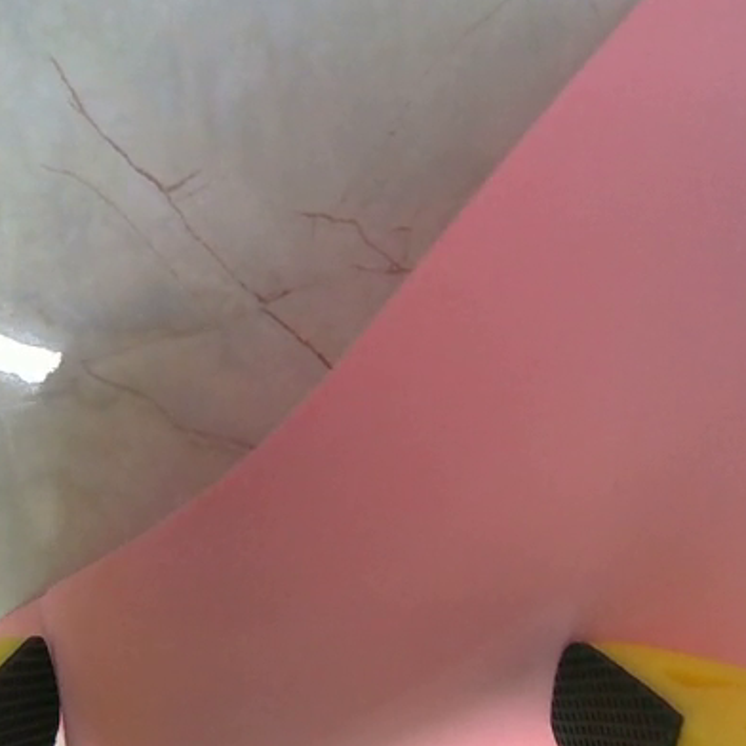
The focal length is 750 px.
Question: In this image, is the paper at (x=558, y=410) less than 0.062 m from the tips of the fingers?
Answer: Yes

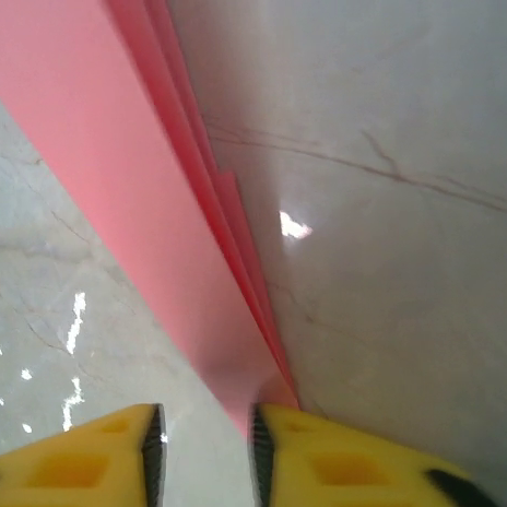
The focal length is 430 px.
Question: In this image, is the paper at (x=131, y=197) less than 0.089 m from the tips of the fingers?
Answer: Yes

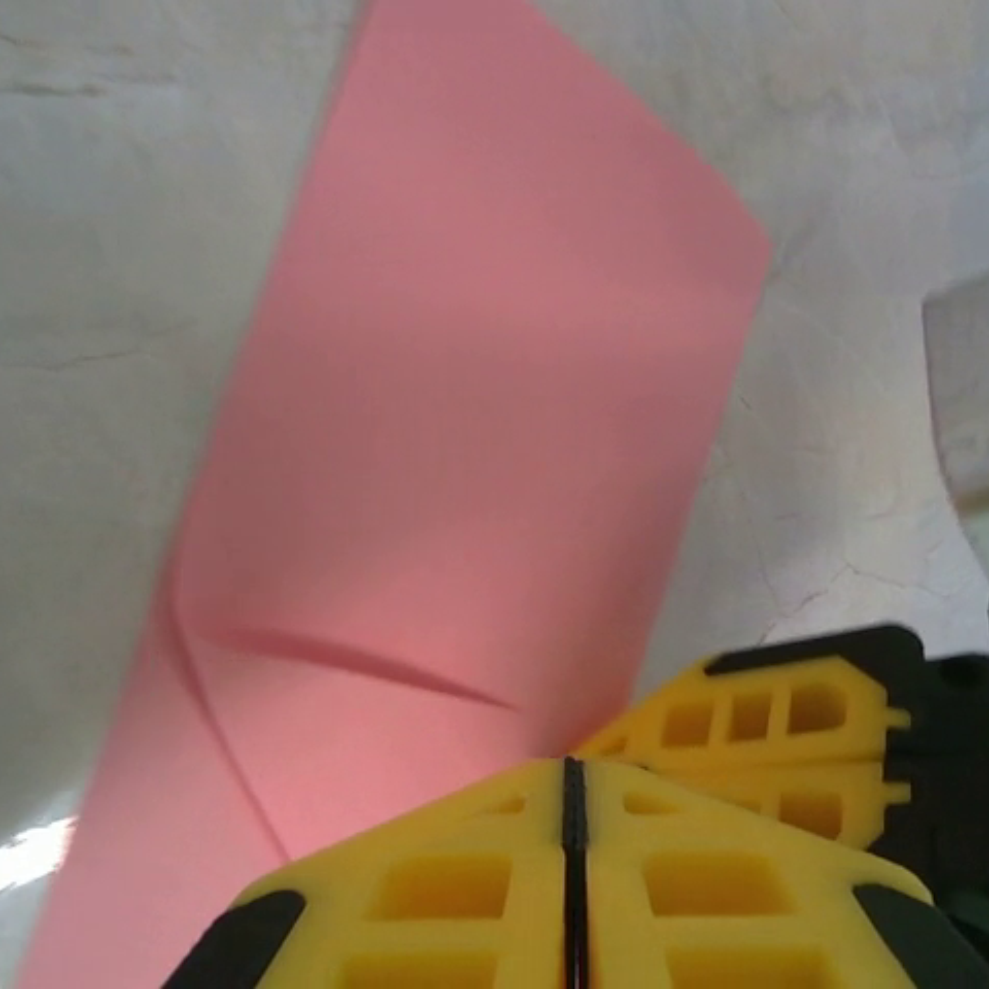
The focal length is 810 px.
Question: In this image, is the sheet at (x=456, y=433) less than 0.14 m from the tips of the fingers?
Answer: Yes

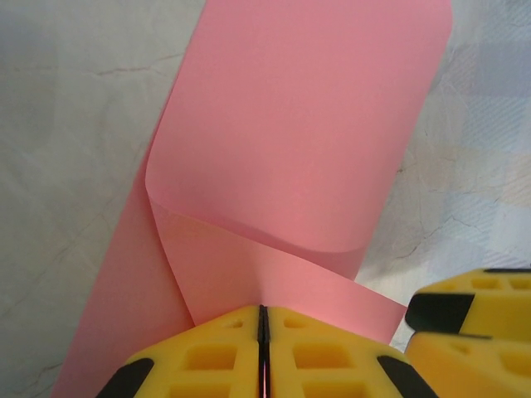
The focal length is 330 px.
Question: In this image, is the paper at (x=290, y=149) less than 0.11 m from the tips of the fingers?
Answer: Yes

